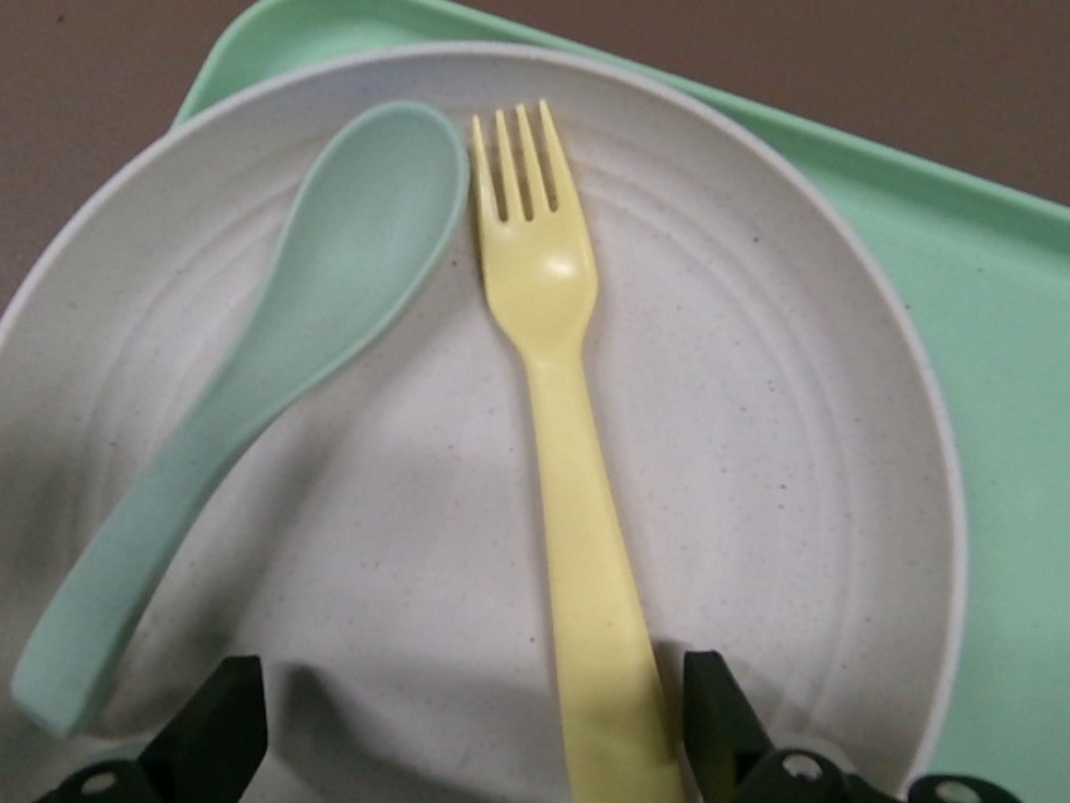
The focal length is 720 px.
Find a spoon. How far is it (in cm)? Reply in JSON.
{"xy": [380, 198], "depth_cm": 15.8}
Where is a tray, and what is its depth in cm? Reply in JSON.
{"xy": [1000, 272], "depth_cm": 16.8}
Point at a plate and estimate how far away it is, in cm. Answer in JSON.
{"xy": [364, 554], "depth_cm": 15.7}
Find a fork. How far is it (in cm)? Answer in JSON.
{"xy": [532, 231], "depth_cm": 16.0}
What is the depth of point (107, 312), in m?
0.155
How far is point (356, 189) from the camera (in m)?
0.157
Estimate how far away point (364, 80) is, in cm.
15.4
